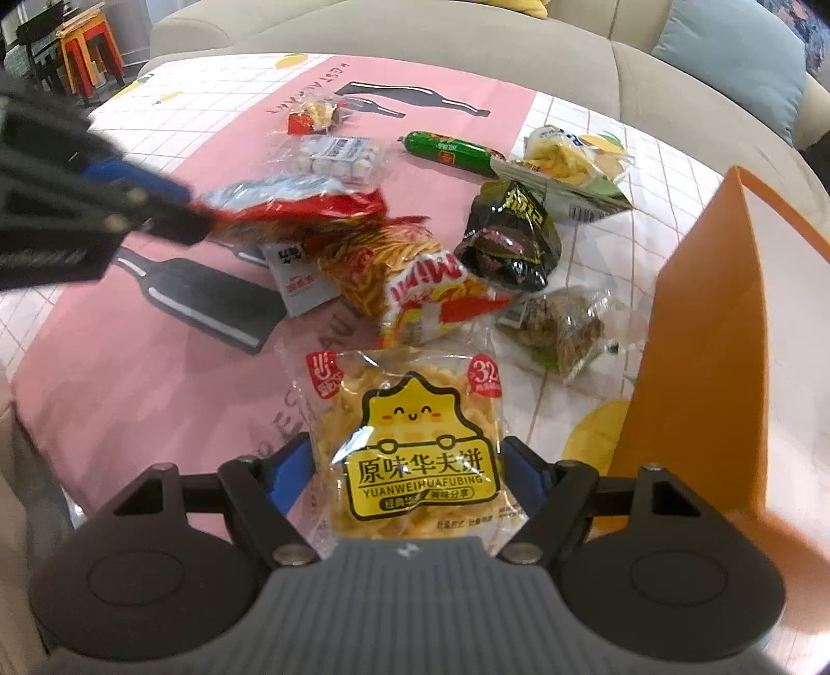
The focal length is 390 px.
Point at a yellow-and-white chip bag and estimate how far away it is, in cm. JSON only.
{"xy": [407, 425], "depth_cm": 12.7}
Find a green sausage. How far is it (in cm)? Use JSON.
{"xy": [459, 153], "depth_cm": 28.0}
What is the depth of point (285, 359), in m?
0.209
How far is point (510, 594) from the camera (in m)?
0.046
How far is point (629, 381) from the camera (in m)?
0.209
